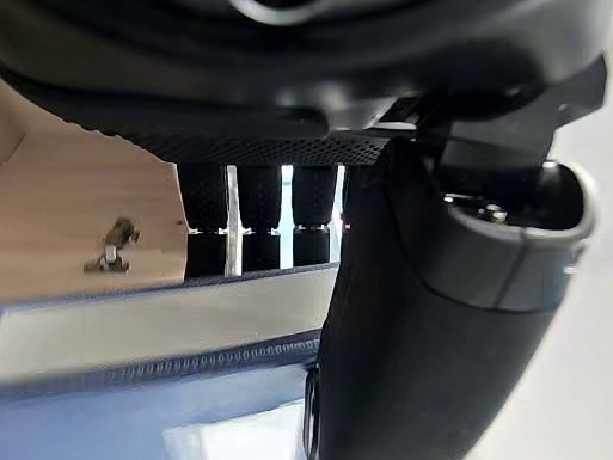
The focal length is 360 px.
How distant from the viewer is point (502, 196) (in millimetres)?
66

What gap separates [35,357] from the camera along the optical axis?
10.5 centimetres

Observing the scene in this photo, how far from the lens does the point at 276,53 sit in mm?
57

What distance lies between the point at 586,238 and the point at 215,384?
0.312 ft

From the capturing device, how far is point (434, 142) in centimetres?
6.4

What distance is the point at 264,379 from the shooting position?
10.1cm

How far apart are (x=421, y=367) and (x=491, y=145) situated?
0.144 ft

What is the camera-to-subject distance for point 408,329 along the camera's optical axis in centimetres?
7.0

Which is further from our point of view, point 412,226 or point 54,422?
point 54,422

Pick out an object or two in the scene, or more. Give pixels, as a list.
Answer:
- blue folder (74, 423)

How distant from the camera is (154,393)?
0.105 meters

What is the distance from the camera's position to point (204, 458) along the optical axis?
0.124 m

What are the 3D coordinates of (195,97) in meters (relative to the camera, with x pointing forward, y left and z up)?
(0.063, 0.019, 0.023)

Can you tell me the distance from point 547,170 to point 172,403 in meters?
0.112

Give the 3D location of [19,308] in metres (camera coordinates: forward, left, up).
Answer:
(0.111, 0.090, -0.025)

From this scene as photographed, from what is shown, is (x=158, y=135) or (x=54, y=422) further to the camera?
(x=54, y=422)

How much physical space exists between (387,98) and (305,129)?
16 millimetres

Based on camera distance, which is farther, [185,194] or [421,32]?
[185,194]
